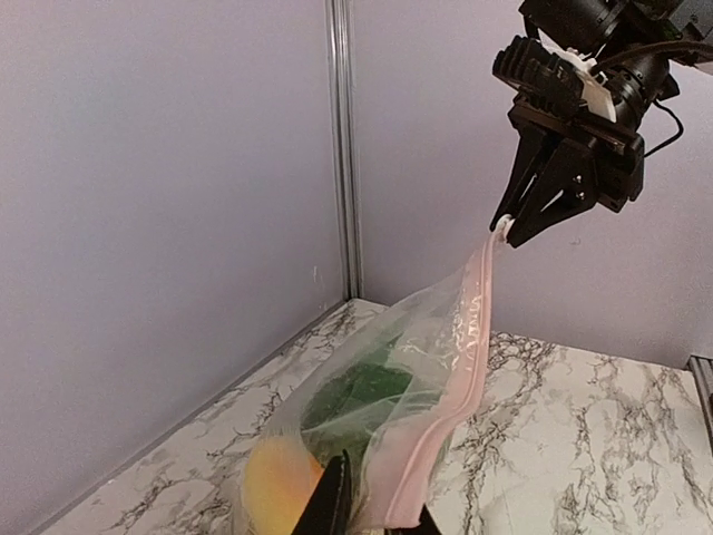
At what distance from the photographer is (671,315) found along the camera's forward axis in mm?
512

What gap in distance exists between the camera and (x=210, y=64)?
43.8 centimetres

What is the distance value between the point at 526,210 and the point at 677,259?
49.3cm

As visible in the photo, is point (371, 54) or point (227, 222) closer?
point (227, 222)

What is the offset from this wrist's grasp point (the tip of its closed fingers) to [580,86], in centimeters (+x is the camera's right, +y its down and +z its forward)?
(11.8, -15.6, 7.2)

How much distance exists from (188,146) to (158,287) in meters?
0.190

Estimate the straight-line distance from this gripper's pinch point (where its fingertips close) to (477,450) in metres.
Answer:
0.387

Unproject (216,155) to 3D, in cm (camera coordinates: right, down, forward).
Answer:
(-20.7, -16.8, 48.6)

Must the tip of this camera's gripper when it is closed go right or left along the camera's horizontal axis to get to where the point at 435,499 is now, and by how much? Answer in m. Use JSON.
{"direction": "right", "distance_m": 0.077}

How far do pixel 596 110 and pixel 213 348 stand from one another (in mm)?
553

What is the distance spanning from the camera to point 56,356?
324 millimetres

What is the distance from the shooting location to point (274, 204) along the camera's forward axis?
603mm

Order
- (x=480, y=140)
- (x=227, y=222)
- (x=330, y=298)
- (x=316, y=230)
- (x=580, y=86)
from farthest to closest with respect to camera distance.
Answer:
(x=330, y=298) → (x=316, y=230) → (x=480, y=140) → (x=227, y=222) → (x=580, y=86)

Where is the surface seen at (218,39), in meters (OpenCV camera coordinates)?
(-0.206, -0.335, 0.437)

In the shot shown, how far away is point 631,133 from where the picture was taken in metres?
0.176

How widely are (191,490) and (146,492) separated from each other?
6.1 cm

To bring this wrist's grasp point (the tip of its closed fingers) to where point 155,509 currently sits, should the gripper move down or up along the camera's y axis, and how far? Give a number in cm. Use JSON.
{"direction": "down", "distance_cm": 22.0}

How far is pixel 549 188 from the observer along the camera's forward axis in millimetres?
212

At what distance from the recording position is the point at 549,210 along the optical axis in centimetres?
23.6

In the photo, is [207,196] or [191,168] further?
[207,196]

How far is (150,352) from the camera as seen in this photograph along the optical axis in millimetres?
441

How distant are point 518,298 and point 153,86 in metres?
0.677

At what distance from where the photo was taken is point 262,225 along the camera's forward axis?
59.0 cm

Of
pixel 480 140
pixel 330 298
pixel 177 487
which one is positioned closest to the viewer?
pixel 177 487

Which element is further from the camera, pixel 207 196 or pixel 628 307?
pixel 628 307

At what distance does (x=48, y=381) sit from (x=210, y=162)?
35.6cm

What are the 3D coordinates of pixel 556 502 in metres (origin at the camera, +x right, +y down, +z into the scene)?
(0.214, 0.251, 0.327)
